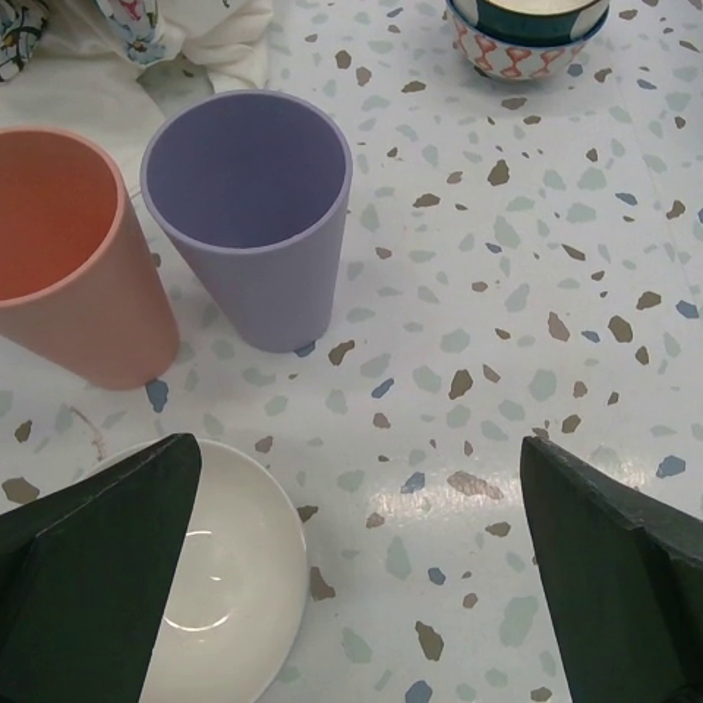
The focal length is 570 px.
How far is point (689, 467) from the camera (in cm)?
32.4
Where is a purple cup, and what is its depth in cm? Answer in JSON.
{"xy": [245, 176], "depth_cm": 28.6}
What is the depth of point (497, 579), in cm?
29.6
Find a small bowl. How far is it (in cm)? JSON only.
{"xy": [522, 22], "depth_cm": 35.9}
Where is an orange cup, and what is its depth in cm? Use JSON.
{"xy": [31, 245], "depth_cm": 27.8}
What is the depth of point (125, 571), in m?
0.10
